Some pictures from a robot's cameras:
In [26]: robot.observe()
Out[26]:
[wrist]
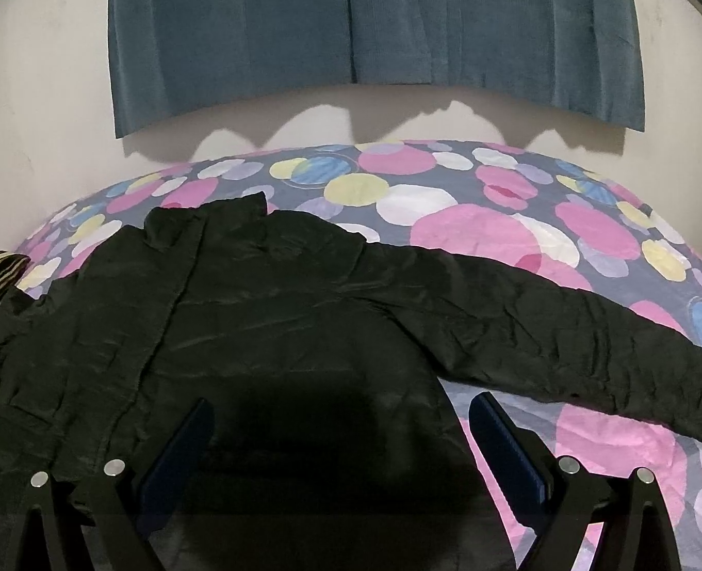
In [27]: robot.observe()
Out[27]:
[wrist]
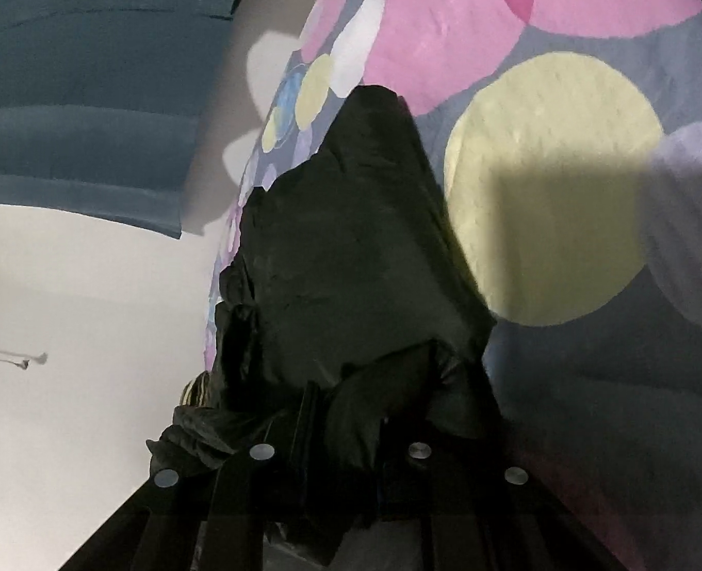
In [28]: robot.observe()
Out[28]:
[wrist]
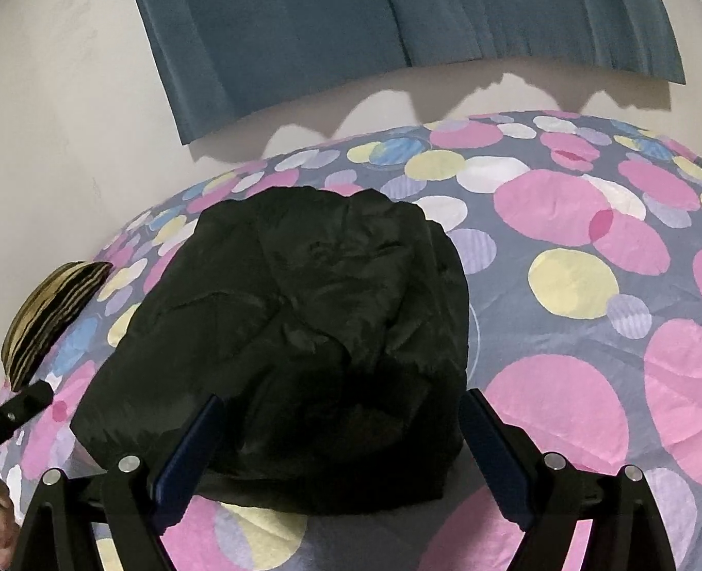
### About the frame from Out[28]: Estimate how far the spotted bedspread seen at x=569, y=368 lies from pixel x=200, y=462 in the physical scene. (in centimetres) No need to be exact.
It's about 23 centimetres.

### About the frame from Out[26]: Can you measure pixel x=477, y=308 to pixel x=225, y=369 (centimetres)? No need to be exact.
Best guess: 20 centimetres.

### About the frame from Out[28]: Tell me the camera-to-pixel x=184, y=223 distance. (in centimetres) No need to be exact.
It's 63 centimetres away.

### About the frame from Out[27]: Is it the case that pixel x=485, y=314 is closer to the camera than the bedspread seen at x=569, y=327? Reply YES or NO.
NO

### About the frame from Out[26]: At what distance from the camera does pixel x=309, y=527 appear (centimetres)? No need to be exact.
I'd estimate 13 centimetres.

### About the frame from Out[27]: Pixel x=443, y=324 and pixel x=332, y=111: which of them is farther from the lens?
Pixel x=332, y=111 sits farther back.

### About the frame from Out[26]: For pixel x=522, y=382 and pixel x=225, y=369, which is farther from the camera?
Pixel x=225, y=369 sits farther back.

